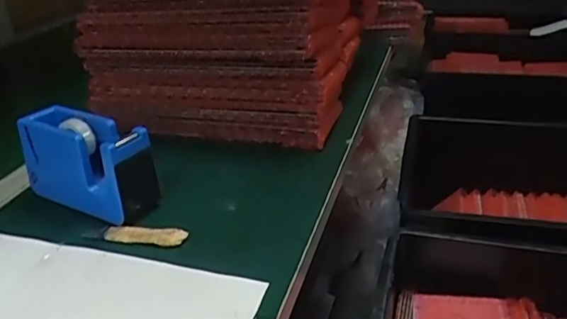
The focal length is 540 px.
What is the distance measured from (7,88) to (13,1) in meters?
0.255

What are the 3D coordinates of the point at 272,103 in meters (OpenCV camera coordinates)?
(-0.012, -0.061, 0.591)

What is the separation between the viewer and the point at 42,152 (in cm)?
49.6

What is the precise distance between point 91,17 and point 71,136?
22.0cm

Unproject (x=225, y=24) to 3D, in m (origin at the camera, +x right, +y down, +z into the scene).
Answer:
(-0.062, -0.143, 0.573)

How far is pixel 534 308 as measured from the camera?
0.810 m

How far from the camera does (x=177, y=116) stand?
629mm

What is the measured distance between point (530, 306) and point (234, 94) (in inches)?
21.90

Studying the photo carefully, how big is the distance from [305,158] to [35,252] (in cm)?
28.6

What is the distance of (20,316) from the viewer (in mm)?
383

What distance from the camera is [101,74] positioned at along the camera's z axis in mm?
658

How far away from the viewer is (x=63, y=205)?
0.509 meters

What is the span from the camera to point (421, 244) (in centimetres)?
82.7

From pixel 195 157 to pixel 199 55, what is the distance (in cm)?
12.1

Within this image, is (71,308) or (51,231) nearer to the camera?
(71,308)

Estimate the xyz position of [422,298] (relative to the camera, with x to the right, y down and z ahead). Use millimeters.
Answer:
(209, 209, 818)

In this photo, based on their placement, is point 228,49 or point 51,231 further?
point 228,49

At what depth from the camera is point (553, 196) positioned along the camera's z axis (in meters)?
1.215

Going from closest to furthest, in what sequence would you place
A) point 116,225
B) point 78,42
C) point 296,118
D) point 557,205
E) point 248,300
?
1. point 248,300
2. point 116,225
3. point 296,118
4. point 78,42
5. point 557,205

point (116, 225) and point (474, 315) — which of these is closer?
point (116, 225)

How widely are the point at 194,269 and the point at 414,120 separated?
89.4cm

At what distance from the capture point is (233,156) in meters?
0.625

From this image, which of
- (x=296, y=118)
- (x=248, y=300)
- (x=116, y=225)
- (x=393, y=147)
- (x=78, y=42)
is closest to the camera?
(x=248, y=300)
